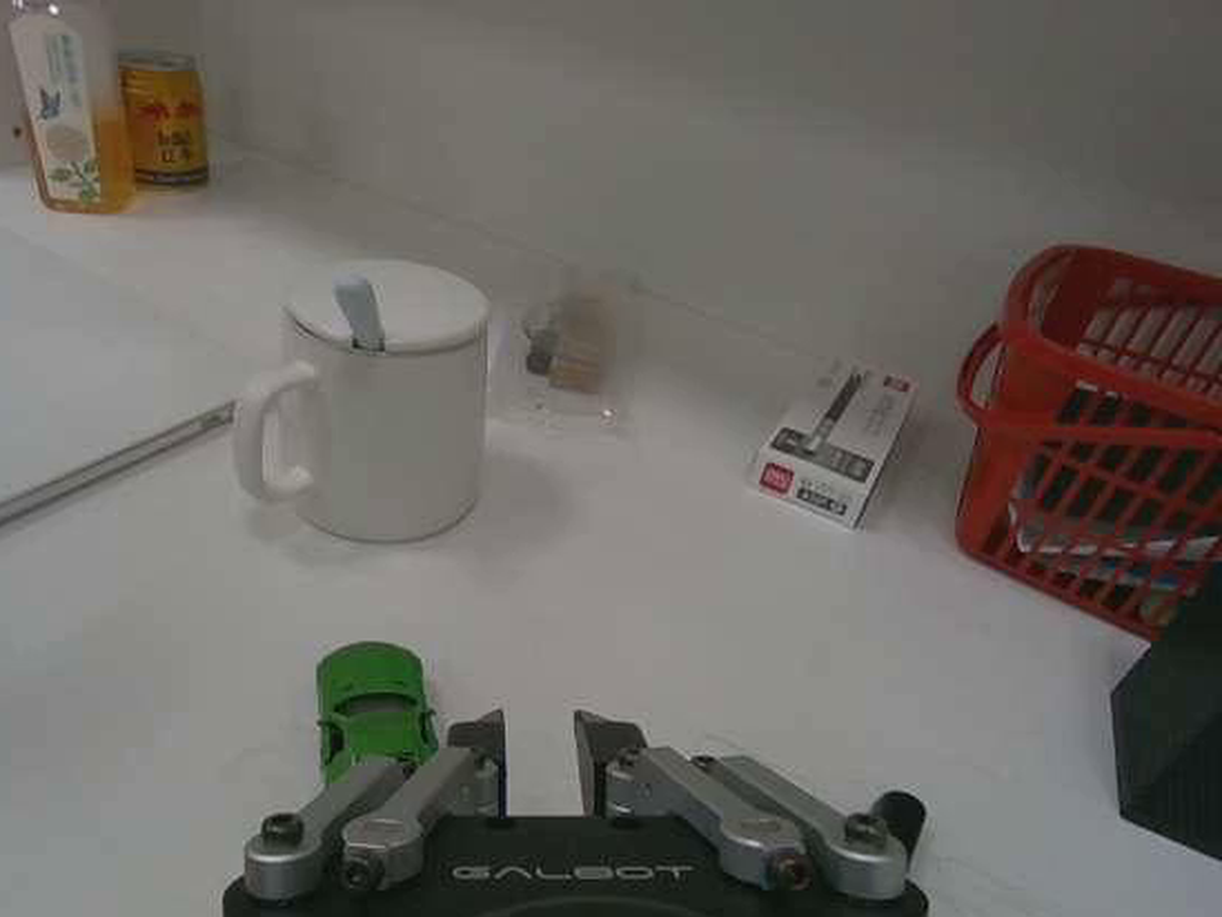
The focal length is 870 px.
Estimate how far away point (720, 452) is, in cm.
48.0
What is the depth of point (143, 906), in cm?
24.9
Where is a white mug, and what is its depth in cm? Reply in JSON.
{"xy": [383, 424], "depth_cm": 35.1}
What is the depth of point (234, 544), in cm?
37.5
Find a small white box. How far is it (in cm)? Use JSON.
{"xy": [824, 457], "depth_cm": 44.5}
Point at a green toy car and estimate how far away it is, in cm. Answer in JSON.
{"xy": [372, 706], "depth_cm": 28.2}
